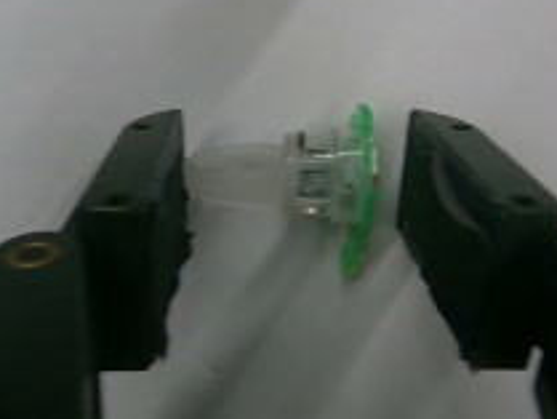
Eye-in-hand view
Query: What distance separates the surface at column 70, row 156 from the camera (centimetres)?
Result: roughly 10.7 centimeters
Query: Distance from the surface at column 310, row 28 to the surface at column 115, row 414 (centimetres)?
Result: roughly 8.1 centimeters
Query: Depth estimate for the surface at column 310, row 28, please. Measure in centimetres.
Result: roughly 11.2 centimeters
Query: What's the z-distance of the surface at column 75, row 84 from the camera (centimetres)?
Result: roughly 10.9 centimeters
